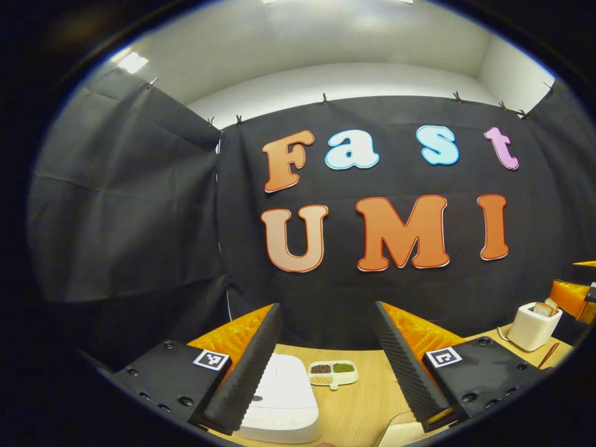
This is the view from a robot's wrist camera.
camera depth of the white divided dish seen at x=332, y=374 (centimetres): 46.3
distance camera to the spot at pixel x=347, y=108 (centimetres): 86.2
the spot at pixel x=226, y=185 depth estimate (centimetres): 111.5
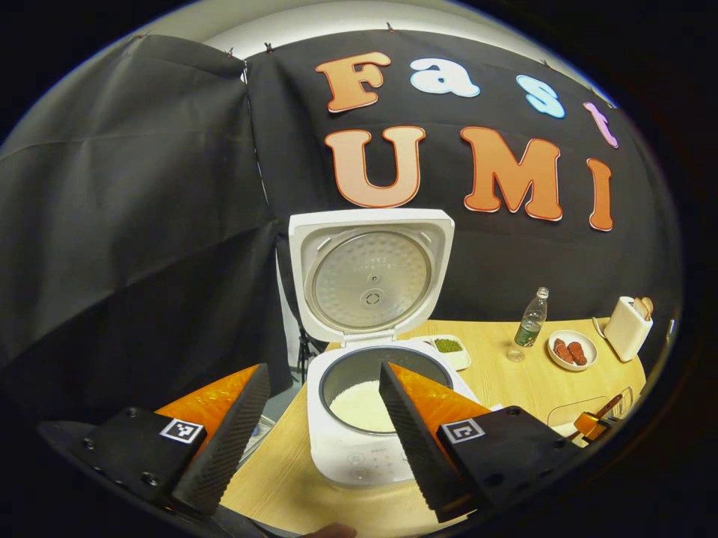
camera depth of the open rice cooker seen at x=368, y=418 (centimetres): 33.9
distance camera to the spot at pixel x=471, y=246 (centimetres): 71.5
the spot at pixel x=519, y=239 depth estimate (centimetres): 64.7
